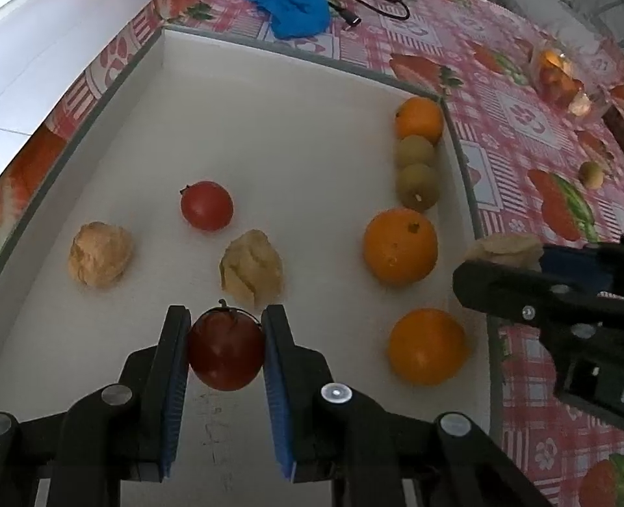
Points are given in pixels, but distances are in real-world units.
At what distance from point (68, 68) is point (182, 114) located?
47.42 inches

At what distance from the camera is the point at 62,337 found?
14.0cm

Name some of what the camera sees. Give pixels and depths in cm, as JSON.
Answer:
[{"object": "white tray", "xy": [266, 99], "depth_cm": 25.6}, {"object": "dark red round fruit", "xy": [226, 348], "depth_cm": 10.5}]

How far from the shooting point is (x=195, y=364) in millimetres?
106

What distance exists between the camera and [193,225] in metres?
0.187

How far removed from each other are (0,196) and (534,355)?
295 millimetres

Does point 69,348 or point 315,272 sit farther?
point 315,272

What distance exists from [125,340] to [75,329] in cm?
2.3

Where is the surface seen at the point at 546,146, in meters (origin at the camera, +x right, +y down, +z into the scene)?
(0.245, -0.098, 0.344)

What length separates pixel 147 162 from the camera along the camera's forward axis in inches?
7.91

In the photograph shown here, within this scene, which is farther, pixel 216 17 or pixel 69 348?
pixel 216 17

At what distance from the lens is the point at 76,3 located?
50.87 inches

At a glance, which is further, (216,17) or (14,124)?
(14,124)

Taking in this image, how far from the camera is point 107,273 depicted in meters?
0.148

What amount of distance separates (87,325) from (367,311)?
0.126m

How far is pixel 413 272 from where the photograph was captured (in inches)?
7.28

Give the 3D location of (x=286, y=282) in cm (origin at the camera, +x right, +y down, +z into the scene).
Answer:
(-1.1, 1.3, 18.5)

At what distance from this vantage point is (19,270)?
0.132 metres
